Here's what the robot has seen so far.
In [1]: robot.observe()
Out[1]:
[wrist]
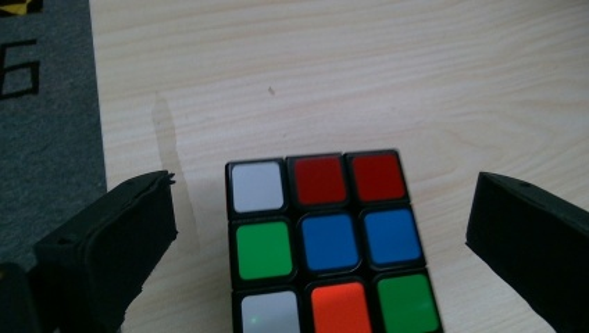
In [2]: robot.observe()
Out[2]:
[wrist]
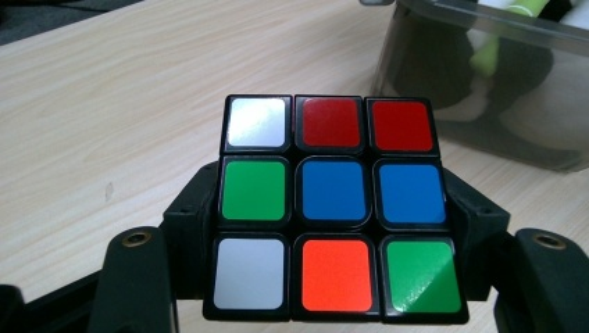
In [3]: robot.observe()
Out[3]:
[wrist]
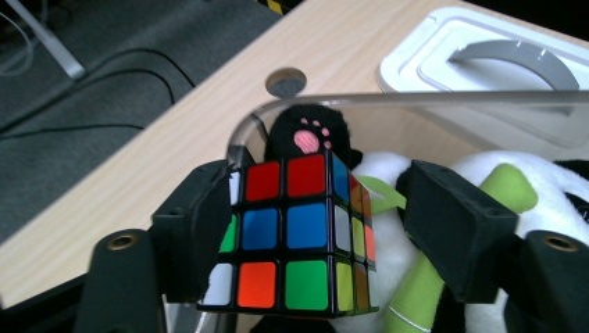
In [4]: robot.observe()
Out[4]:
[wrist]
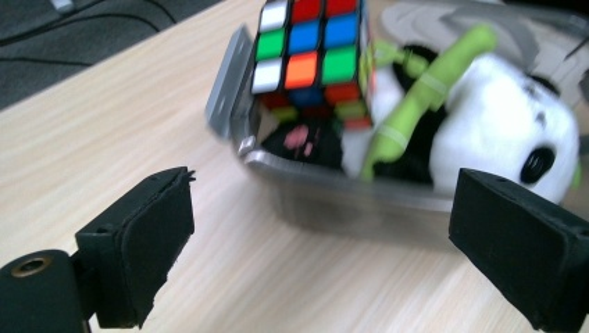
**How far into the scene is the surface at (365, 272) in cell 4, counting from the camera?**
0.246 m

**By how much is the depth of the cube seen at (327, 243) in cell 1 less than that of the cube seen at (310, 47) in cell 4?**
0.068 m

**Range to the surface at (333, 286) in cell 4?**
0.240 m

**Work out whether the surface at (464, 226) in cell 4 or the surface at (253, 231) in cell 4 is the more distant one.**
The surface at (253, 231) in cell 4

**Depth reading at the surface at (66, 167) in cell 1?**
0.783 m

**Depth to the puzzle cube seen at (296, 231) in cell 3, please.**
0.095 m

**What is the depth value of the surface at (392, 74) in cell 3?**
0.342 m

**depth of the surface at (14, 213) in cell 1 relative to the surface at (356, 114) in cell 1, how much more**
0.563 m

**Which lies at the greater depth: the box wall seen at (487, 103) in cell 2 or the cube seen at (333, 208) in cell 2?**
The box wall

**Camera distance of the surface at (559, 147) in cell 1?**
0.172 m

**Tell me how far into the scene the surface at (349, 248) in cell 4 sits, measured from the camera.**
0.254 m

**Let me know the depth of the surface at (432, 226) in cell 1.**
0.149 m

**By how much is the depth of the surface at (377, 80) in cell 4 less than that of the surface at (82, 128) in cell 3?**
1.023 m

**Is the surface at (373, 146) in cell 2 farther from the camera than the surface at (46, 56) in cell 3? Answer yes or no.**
No

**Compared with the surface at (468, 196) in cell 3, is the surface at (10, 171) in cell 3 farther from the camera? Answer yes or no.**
Yes

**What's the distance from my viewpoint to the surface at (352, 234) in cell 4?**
0.253 m

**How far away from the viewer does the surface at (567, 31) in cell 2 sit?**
0.157 m

